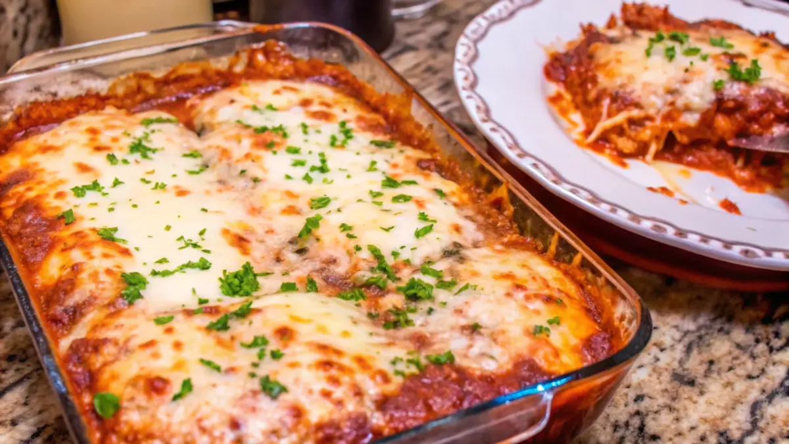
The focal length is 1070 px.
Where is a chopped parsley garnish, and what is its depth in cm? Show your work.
Position in the image: (183, 267)
Edges: (150, 274), (210, 262)
Apparent size = √((210 - 150)² + (274 - 262)²) = 61 px
Physical size ≈ 2.7 cm
Depth = focal length × physical size / apparent size = 1070 × 2.7 / 61 = 47.4 cm
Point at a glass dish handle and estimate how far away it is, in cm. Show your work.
Position in the image: (126, 43)
Edges: (8, 72), (254, 24)
Apparent size = √((254 - 8)² + (72 - 24)²) = 251 px
Physical size ≈ 14.6 cm
Depth = focal length × physical size / apparent size = 1070 × 14.6 / 251 = 62.2 cm
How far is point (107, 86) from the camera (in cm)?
59.2
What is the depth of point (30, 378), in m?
0.485
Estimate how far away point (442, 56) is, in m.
0.758
